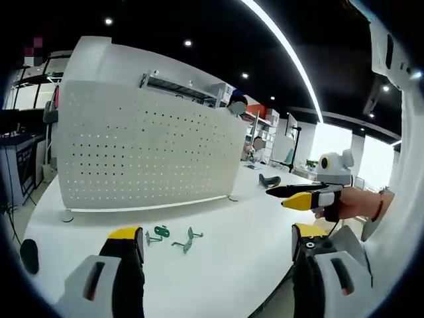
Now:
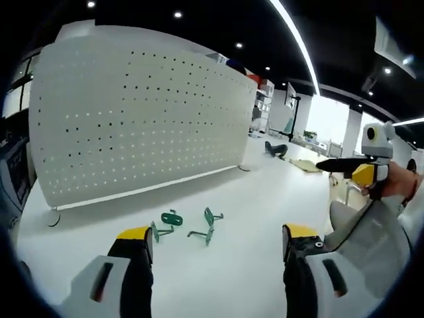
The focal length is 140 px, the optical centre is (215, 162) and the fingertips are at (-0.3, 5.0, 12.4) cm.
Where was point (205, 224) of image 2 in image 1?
[187, 239]
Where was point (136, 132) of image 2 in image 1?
[139, 156]
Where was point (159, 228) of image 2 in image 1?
[151, 236]
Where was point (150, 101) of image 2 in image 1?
[152, 133]
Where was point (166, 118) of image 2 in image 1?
[166, 147]
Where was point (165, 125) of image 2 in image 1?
[164, 153]
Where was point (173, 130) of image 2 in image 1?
[171, 157]
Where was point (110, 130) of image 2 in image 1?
[119, 152]
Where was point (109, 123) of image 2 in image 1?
[118, 146]
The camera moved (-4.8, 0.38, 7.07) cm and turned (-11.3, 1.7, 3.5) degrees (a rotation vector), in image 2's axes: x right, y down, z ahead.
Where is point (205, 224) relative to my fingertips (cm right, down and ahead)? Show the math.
Match in image 1: (187, 239)
Lens distortion: too large to triangulate
Depth ≈ 27.4 cm
Right of the camera ≈ -2.0 cm
Down from the camera ≈ 13.0 cm
Offset = (right, down, depth) - fingertips = (-2.0, 13.0, 27.4) - (-0.3, 5.0, 12.4) = (-1.7, 8.0, 15.0) cm
Between the fingers? no
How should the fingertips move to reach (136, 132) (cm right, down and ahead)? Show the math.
Match in image 1: (139, 156)
Lens distortion: too large to triangulate
Depth ≈ 26.8 cm
Right of the camera ≈ -17.3 cm
Down from the camera ≈ -6.6 cm
Offset = (right, down, depth) - fingertips = (-17.3, -6.6, 26.8) - (-0.3, 5.0, 12.4) = (-17.0, -11.6, 14.4) cm
Between the fingers? no
